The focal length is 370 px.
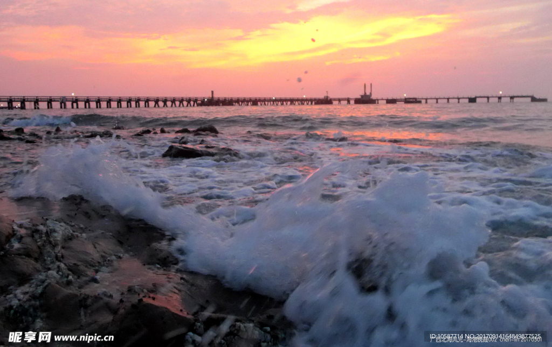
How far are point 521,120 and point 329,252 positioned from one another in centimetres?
1859

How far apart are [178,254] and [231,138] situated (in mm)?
9827

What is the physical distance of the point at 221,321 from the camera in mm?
1877

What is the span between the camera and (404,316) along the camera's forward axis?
197 cm

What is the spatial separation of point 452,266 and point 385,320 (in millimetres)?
661

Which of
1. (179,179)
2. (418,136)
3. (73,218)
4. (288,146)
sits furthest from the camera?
(418,136)

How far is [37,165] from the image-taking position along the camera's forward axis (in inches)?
216

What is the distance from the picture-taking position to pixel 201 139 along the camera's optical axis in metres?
11.6

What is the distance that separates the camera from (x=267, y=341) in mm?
1813

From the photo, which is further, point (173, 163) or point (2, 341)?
point (173, 163)

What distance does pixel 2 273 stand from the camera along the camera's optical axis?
6.42ft

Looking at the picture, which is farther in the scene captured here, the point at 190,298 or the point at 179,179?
the point at 179,179

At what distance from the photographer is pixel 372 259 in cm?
232

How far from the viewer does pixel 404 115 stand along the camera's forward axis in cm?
2436

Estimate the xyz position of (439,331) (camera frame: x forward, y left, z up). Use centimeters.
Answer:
(188, -83, -80)

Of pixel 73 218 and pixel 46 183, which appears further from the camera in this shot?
pixel 46 183

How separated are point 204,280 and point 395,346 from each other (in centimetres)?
121

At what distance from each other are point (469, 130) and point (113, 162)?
13.4 m

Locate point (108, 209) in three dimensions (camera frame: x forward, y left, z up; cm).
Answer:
(353, 159, -34)

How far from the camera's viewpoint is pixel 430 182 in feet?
15.7

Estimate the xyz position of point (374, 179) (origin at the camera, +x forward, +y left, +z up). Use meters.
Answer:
(5.07, -1.34, -0.08)

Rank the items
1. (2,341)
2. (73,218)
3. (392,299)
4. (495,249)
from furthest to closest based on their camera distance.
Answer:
(73,218), (495,249), (392,299), (2,341)

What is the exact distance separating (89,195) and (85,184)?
0.25 metres
